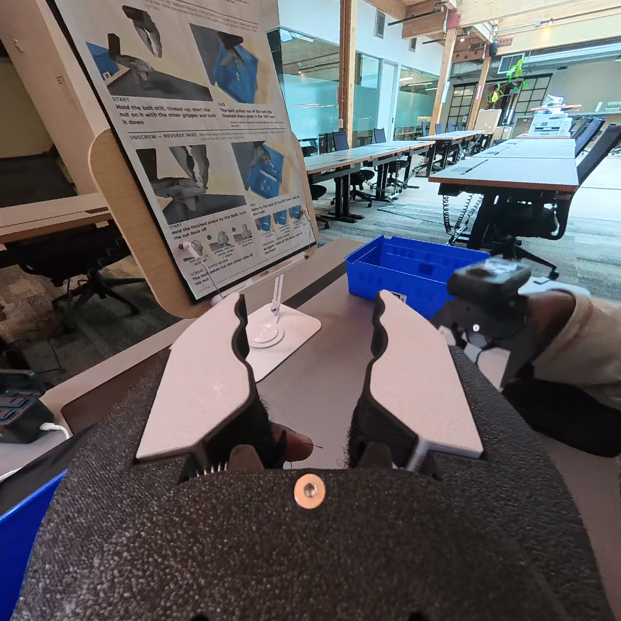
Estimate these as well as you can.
Could you work out the distance between the white stand @ (285, 331) and the grey table @ (322, 386), in m? Digits only.
0.167
Please identify which of the grey table @ (322, 386) and the white stand @ (285, 331) is nearest the camera.
grey table
What's the distance from my viewpoint to the instruction sheet @ (201, 141), in m? Digits only.
0.345
Depth estimate for point (310, 181), please. Use m. Digits only.
2.485
